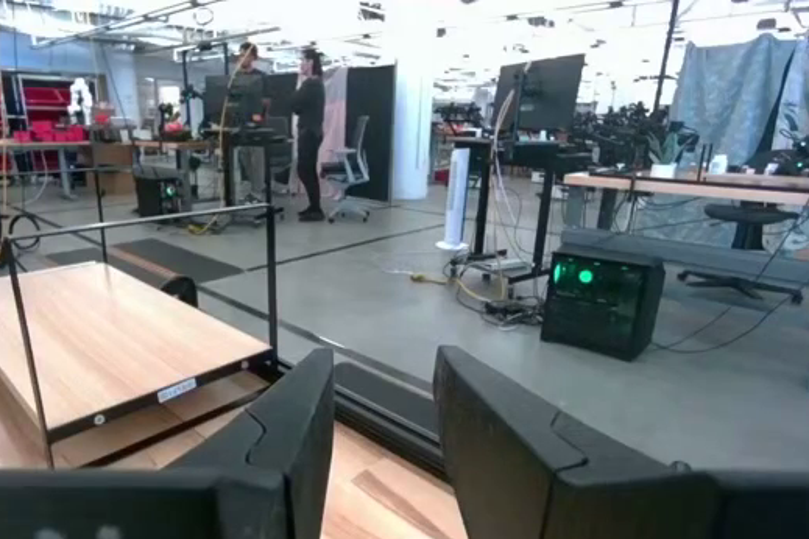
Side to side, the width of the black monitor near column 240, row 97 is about 0.381 m.
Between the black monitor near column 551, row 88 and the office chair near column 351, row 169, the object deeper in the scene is the office chair.
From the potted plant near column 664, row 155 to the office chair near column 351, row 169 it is 3.162 m.
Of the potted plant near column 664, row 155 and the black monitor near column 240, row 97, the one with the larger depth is the black monitor.
